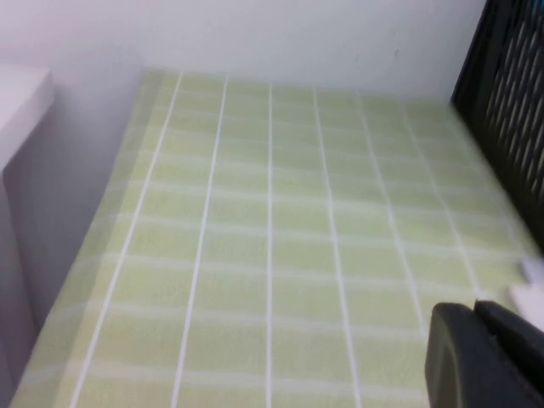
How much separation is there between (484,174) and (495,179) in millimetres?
11

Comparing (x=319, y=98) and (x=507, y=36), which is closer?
(x=507, y=36)

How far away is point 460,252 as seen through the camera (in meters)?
0.374

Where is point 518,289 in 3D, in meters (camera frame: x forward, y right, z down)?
(0.347, 0.162, 0.054)

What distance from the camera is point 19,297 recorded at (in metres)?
0.640

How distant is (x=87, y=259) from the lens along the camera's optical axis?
32.4 cm

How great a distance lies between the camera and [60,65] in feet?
1.800

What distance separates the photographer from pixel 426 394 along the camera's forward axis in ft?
0.909

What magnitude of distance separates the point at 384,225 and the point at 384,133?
144 mm

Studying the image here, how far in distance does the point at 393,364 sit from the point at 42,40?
1.533ft

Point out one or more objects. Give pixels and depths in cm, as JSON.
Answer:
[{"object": "holder", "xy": [509, 110], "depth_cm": 45.3}]

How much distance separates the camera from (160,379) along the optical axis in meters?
0.261

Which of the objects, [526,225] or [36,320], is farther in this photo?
[36,320]

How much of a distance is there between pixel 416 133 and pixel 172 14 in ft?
0.880

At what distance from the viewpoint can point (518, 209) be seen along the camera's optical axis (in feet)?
1.383

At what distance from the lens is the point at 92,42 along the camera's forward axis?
53.4 centimetres

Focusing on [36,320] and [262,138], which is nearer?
[262,138]

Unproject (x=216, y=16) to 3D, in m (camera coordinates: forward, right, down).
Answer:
(0.519, -0.057, -0.192)
